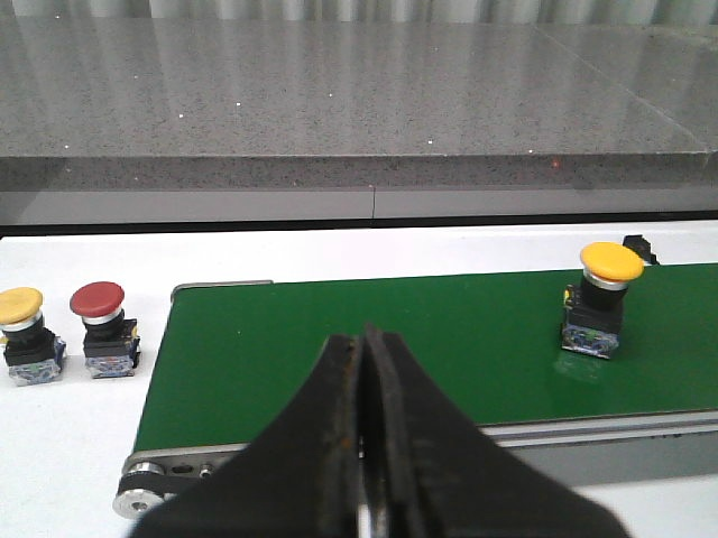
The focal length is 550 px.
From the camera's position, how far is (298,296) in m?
0.43

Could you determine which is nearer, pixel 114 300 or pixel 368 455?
pixel 368 455

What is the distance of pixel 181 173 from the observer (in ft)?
1.94

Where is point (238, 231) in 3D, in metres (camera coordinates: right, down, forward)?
(-0.140, -0.015, 0.636)

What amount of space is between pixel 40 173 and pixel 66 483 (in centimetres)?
34.1

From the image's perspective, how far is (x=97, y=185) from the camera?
23.39 inches

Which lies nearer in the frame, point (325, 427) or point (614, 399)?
point (325, 427)

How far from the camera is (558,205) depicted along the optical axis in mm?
657

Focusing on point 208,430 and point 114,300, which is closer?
point 208,430

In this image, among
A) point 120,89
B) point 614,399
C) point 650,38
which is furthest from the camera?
point 650,38

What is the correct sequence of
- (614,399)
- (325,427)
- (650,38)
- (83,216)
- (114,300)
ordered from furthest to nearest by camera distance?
(650,38)
(83,216)
(114,300)
(614,399)
(325,427)

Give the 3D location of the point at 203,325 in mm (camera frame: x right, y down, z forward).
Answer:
(-115, 60, 406)

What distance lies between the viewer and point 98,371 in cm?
44.6

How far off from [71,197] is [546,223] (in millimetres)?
545

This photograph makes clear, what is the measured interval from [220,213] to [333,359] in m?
0.55

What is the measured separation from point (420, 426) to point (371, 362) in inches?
1.23

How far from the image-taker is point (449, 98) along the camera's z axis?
0.74m

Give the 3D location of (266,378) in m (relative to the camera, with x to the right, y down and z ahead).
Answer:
(-0.062, 0.089, 0.365)

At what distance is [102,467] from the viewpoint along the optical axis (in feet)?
1.26

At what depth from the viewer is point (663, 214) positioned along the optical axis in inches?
26.66

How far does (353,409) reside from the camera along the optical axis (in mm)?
86

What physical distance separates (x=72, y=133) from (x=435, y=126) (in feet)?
1.35

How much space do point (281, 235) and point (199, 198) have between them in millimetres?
99
